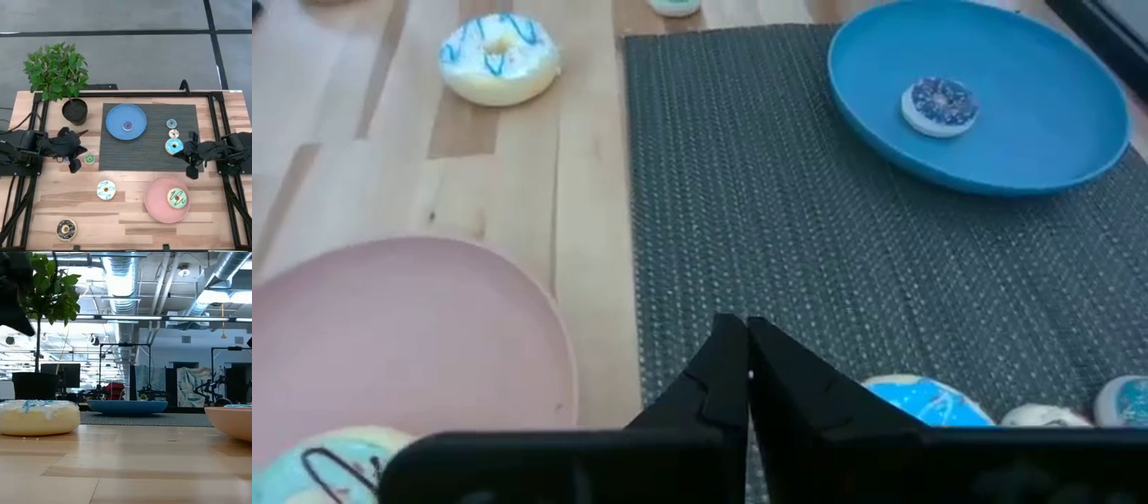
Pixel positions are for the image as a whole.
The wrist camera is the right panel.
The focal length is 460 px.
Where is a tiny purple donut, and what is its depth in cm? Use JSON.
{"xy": [939, 104], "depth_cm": 31.8}
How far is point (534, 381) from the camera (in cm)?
22.2
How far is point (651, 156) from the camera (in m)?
0.313
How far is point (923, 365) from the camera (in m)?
0.239
